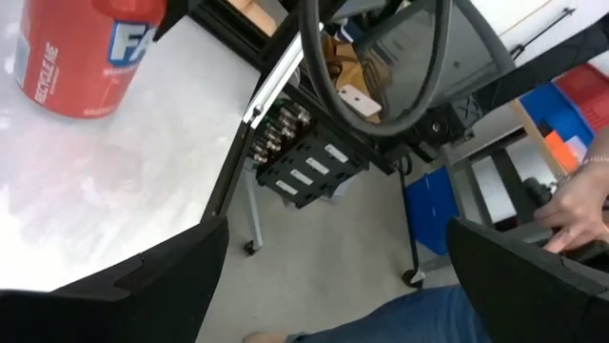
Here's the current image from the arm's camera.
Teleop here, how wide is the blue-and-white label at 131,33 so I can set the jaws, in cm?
2.3 cm
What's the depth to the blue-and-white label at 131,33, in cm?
19.0 cm
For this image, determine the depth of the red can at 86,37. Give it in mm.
181 mm
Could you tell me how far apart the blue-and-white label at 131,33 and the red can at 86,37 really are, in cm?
2.5 cm
